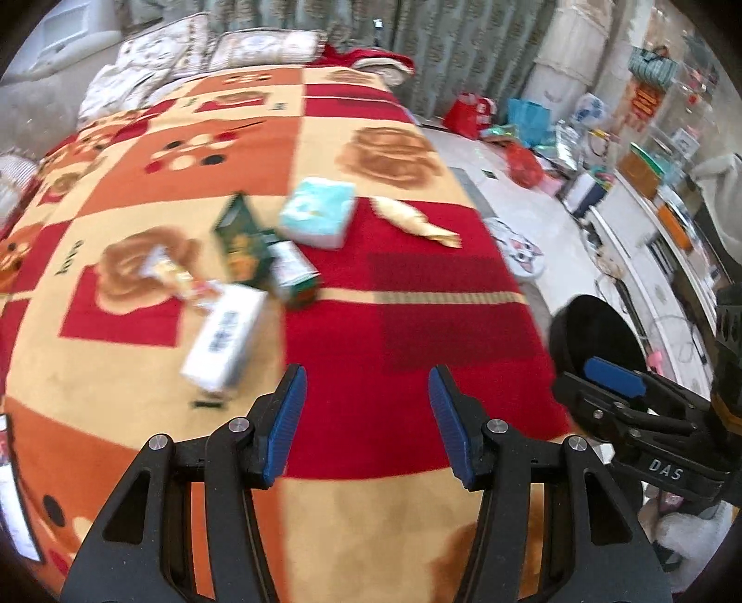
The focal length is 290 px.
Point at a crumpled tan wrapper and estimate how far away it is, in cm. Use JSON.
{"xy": [415, 221], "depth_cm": 26.8}
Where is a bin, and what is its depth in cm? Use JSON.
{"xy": [598, 334], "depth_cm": 32.9}
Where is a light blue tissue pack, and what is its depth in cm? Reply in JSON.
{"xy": [320, 211], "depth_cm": 23.0}
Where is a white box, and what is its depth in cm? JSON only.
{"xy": [225, 336], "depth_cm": 15.8}
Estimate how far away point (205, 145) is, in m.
0.333
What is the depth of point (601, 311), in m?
0.312
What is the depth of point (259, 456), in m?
0.067
